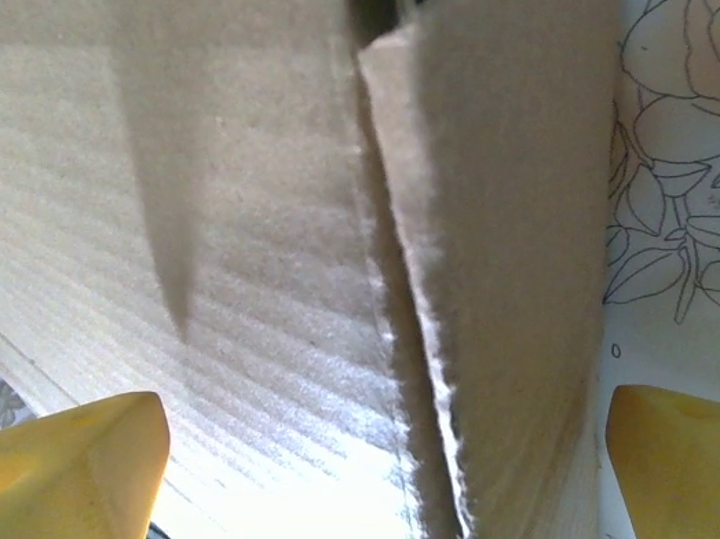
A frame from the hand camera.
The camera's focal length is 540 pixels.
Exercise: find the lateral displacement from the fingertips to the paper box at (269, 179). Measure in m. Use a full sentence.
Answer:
The lateral move that lines the hand up with the paper box at (269, 179) is 0.013 metres left.
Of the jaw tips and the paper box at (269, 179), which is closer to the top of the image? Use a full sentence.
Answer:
The paper box at (269, 179) is nearer the top of the image than the jaw tips.
